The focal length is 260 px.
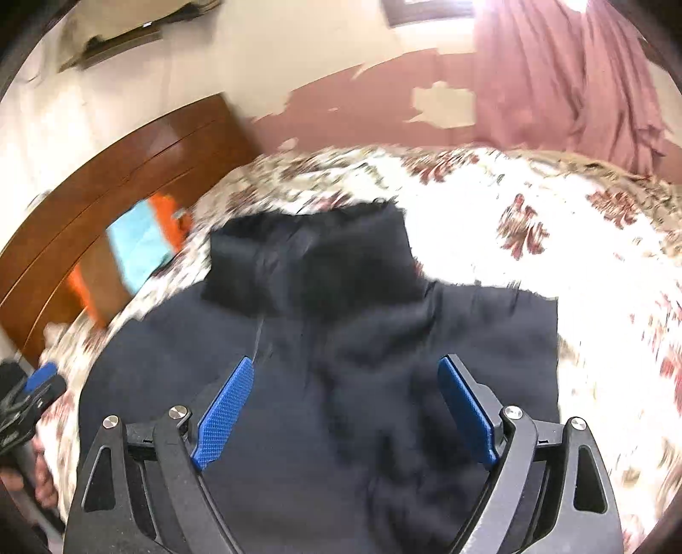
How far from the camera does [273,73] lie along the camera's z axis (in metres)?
0.831

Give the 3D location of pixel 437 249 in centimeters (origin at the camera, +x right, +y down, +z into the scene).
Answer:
(14.5, -5.8, 38.2)

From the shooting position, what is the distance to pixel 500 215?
0.395 metres

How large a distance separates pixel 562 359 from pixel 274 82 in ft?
4.240

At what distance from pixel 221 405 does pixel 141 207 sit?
0.999 m

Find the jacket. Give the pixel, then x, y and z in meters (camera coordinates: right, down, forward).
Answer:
[323,405], at (-0.015, 0.095, 0.197)

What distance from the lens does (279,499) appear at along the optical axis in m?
0.147

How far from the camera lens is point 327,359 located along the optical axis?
0.221 metres

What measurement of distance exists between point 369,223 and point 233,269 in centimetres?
14.9

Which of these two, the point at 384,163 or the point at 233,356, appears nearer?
the point at 233,356

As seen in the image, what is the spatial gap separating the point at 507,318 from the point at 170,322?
1.156ft

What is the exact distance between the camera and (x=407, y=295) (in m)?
0.237

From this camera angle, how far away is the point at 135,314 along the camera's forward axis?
548 millimetres

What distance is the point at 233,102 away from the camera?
102.0cm

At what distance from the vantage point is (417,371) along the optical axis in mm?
191

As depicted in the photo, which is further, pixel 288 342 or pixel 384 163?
pixel 384 163

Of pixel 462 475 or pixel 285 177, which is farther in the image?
pixel 285 177

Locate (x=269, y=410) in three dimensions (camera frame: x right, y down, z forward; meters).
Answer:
(-0.061, 0.102, 0.198)
